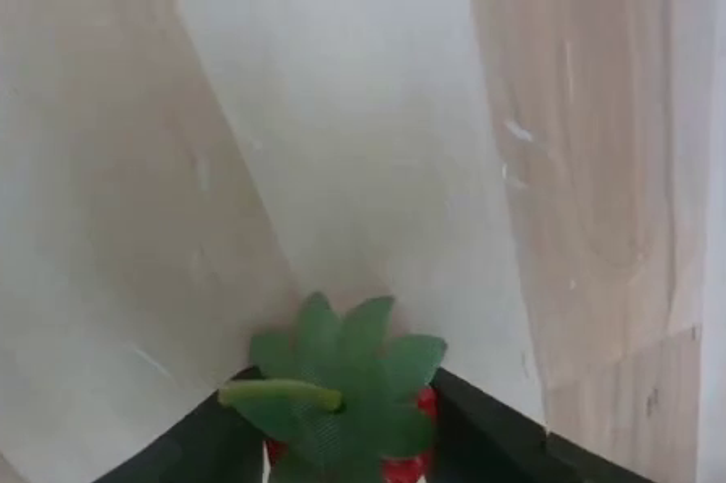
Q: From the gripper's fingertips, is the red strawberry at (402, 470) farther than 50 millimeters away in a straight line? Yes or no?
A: no
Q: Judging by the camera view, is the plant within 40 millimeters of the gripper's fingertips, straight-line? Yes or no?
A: yes
